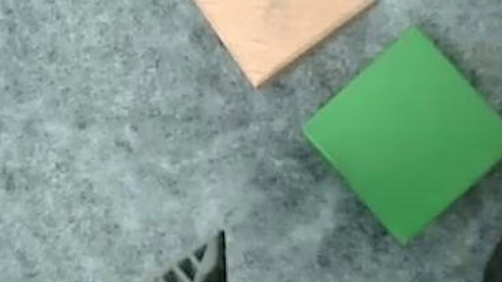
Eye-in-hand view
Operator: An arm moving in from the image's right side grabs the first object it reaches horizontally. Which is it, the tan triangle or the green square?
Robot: The green square
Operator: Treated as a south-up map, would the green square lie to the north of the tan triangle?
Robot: Yes
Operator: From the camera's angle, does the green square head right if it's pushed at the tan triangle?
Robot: No
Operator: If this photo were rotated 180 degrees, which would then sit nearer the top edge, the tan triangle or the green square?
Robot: The green square
